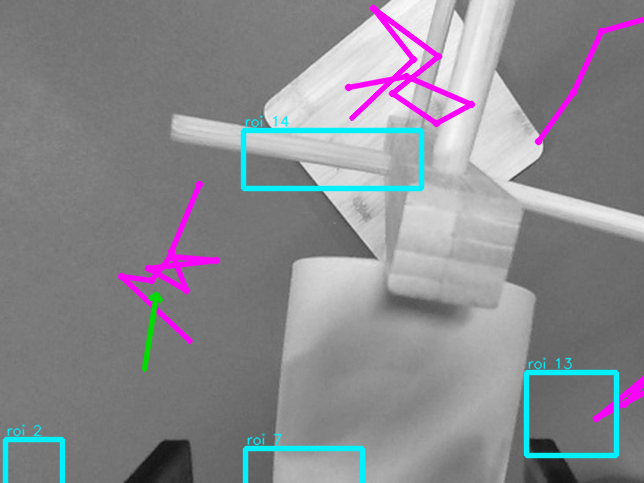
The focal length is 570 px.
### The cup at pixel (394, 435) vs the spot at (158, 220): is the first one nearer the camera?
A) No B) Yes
B

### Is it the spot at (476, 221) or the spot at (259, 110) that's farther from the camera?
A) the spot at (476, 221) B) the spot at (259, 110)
B

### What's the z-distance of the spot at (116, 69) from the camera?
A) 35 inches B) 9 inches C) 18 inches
C

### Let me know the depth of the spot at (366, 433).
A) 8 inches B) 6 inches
B

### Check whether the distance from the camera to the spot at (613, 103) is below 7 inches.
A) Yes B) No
B

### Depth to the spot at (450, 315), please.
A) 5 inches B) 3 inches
A

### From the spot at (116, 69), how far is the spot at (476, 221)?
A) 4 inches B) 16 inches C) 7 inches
B

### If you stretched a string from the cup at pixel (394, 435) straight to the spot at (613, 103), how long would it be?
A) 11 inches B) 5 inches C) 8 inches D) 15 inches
D

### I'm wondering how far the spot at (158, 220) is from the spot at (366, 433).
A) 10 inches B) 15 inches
B

